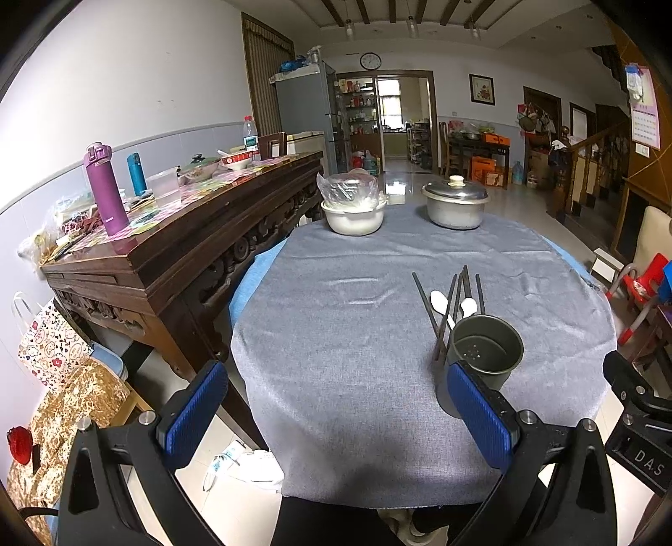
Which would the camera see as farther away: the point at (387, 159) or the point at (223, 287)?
point at (387, 159)
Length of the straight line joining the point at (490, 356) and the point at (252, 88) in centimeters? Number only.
301.7
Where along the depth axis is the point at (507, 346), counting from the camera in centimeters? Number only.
23.6
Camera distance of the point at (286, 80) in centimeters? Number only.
235.1
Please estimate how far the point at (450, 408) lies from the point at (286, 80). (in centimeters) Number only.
347.5
